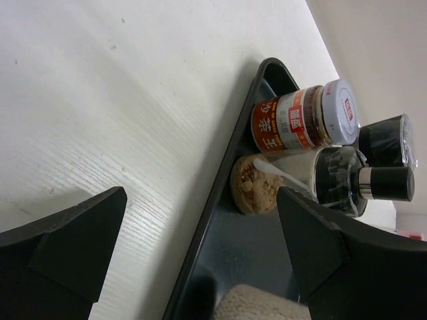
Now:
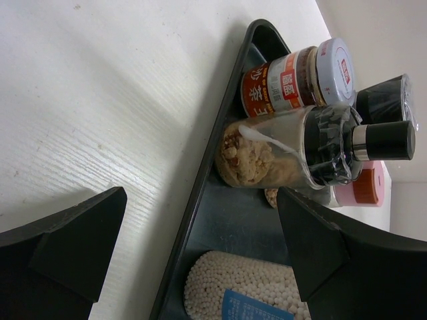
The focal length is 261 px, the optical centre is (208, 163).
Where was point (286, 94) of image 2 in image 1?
[293, 127]
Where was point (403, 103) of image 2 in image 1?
[403, 141]
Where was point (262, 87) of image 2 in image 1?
[271, 120]
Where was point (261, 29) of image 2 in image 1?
[272, 66]
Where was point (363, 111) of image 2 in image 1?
[366, 147]
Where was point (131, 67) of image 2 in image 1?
[155, 99]
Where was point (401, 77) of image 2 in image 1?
[400, 116]
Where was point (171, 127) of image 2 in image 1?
[186, 153]
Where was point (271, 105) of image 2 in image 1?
[279, 136]
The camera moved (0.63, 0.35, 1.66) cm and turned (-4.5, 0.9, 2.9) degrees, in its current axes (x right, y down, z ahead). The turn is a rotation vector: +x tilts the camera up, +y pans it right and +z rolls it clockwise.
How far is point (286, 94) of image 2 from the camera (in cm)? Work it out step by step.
Same point in image 1: (293, 127)
Lens distortion: small
Without the rotation = (293, 127) rotated by (4.5, -0.9, -2.9) degrees = (287, 102)
Shift in y = 102 - 94 = 8 px, too small to triangulate
Depth by eye: about 23.0 cm
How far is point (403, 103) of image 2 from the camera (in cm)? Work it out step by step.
Same point in image 1: (403, 141)
Lens distortion: small
Without the rotation = (403, 141) rotated by (4.5, -0.9, -2.9) degrees = (397, 111)
Shift in y = 111 - 103 = 8 px, too small to triangulate
Depth by eye: about 22.2 cm
